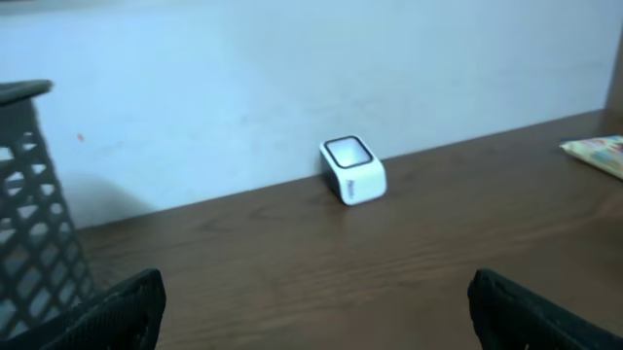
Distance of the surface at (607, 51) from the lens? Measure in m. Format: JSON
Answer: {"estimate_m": 0.780}
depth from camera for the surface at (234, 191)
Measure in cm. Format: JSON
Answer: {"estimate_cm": 64.5}
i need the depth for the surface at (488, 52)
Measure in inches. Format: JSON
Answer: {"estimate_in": 27.0}
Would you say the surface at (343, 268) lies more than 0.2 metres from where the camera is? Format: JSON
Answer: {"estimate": true}
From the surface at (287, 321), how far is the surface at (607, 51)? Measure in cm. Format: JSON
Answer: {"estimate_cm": 99.1}
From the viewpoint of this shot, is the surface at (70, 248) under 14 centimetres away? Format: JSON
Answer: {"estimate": false}
